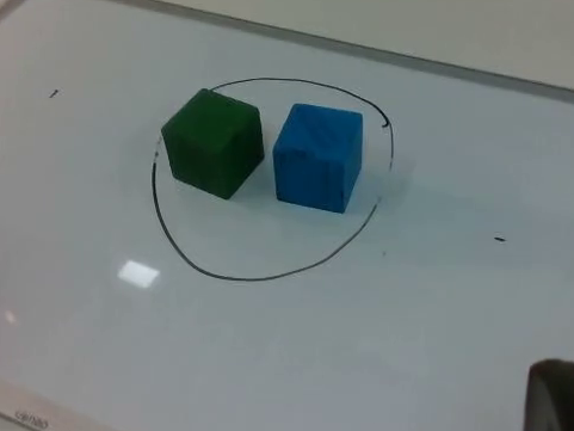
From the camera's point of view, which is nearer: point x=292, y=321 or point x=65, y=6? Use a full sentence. For point x=292, y=321 versus point x=65, y=6, closer to the camera is point x=292, y=321.
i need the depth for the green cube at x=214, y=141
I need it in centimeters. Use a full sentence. The depth of the green cube at x=214, y=141 is 48.5 centimetres.
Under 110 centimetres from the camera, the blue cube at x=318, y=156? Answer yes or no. Yes.
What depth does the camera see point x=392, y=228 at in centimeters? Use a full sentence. The camera is separated from point x=392, y=228 by 49.2 centimetres.
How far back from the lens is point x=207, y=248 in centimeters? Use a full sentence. The distance from the camera to point x=207, y=248 is 49.0 centimetres.
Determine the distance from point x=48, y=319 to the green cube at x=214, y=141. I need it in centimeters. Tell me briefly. Straight-line distance, point x=48, y=319 to the green cube at x=214, y=141: 15.4 centimetres.
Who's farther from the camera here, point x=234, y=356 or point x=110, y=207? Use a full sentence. When point x=234, y=356 and point x=110, y=207 are compared by camera distance, the farther is point x=110, y=207.
